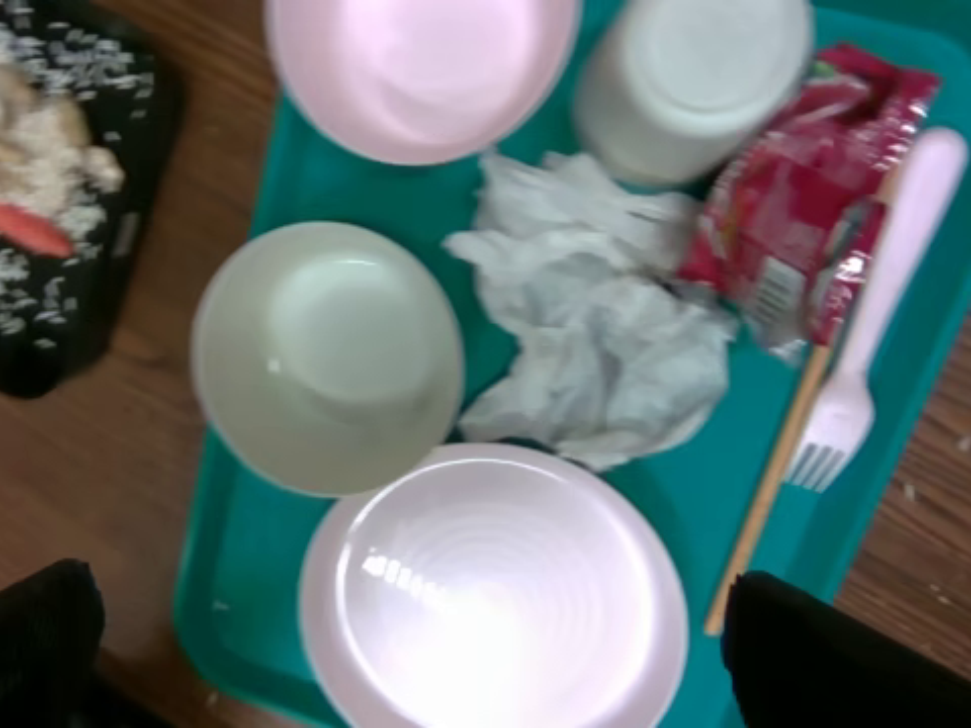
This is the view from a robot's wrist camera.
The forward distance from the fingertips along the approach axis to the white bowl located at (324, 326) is 22.2 cm.
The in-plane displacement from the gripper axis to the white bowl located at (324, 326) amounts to 4.3 cm left and 5.0 cm down.
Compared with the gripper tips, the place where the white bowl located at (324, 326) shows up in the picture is higher.
